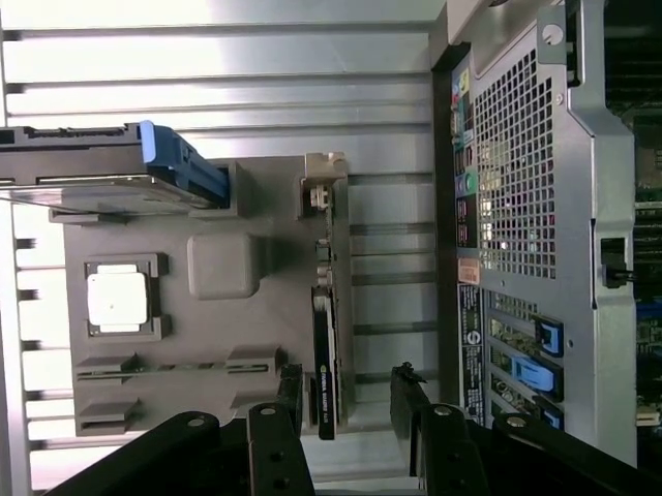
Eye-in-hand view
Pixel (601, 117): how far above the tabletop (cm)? Its height is 16.2 cm.
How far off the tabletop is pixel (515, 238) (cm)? It's 10.8 cm up.
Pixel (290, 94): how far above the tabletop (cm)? Its height is 0.0 cm.
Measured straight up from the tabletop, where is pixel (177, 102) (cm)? It's 0.0 cm up.
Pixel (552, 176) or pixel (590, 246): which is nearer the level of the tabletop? It's pixel (552, 176).
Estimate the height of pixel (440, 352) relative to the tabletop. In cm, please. Its height is 1.6 cm.
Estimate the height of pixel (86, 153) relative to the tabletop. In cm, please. It's 15.8 cm up.
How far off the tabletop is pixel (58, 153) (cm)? Its height is 15.8 cm.
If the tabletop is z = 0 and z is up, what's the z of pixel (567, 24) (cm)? Its height is 15.3 cm.
